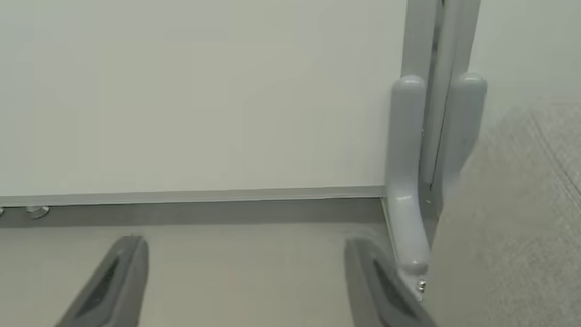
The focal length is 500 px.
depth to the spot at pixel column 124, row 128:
27.4 inches
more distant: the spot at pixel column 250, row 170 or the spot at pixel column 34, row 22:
the spot at pixel column 250, row 170
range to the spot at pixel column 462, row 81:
25.4 inches
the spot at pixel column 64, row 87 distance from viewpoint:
26.2 inches
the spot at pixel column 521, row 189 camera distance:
12.3 inches
